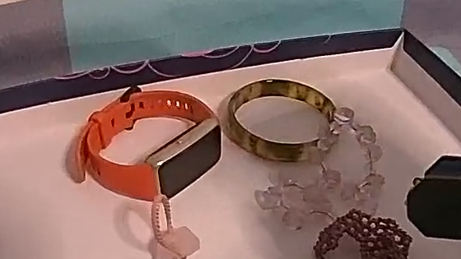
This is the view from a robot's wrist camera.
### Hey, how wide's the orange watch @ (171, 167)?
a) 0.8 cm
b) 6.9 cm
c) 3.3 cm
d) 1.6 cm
b)

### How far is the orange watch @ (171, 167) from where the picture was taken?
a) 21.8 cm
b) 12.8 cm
a)

